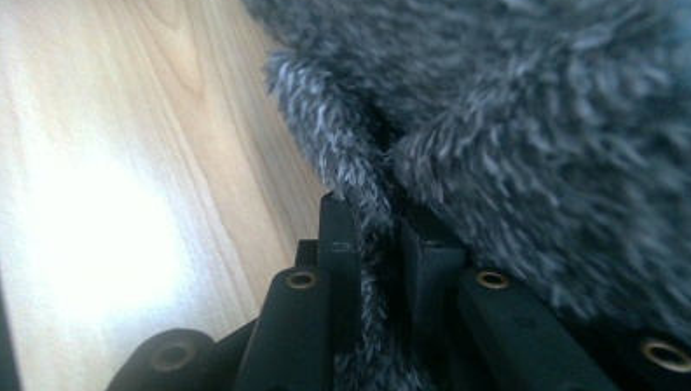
Looking at point (168, 93) and point (44, 386), the camera sits closer to point (44, 386).
The distance from point (220, 44) to point (44, 386) is 6.0 in.
The camera depth at point (159, 116) is 6.4 in.
The distance between the lens and point (187, 88) is 6.5 in.
